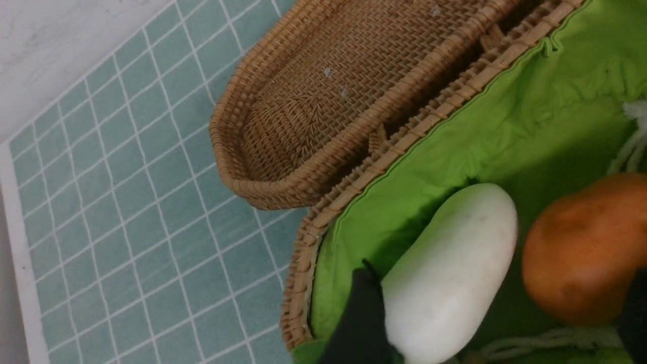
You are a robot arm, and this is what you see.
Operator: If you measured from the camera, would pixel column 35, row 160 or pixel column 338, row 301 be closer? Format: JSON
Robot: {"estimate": "pixel column 338, row 301"}
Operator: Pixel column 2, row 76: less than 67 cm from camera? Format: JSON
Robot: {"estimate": true}
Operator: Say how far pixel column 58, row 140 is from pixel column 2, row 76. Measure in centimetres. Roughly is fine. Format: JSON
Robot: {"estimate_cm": 9}
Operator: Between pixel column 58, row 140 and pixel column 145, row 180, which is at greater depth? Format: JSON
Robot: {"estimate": "pixel column 58, row 140"}
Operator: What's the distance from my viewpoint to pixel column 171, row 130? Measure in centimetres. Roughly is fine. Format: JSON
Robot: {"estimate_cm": 46}
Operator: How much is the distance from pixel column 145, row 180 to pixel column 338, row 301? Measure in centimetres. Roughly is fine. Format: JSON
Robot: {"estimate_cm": 33}
